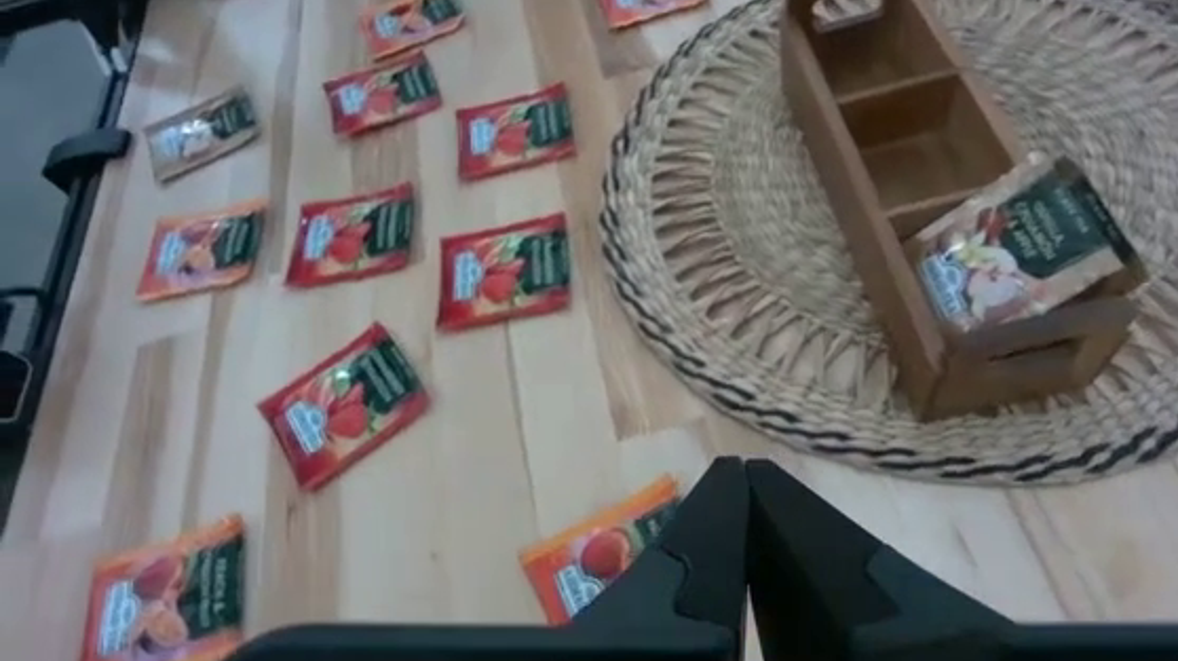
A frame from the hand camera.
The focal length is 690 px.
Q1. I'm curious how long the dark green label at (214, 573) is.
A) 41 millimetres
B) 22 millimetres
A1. A

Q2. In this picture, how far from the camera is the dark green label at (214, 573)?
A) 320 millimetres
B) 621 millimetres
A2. A

